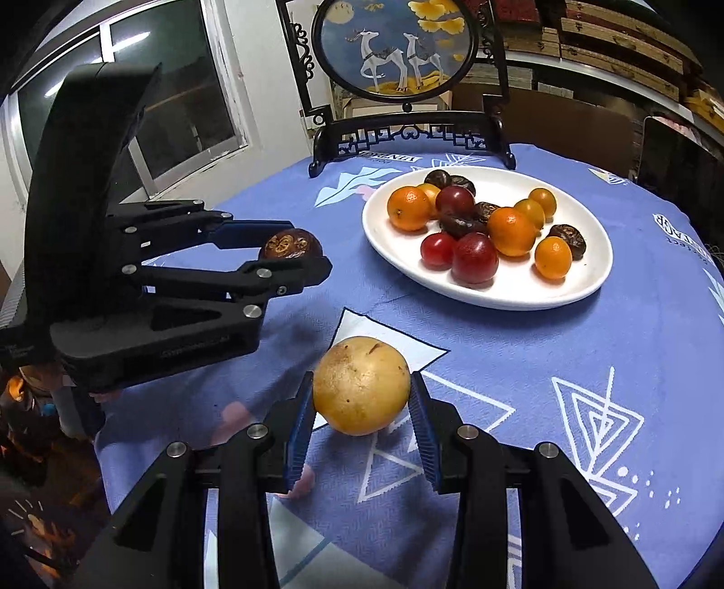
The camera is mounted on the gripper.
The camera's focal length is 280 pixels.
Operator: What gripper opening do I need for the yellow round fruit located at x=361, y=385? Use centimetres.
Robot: about 3.9 cm
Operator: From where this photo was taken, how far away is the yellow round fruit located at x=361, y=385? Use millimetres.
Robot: about 99 mm
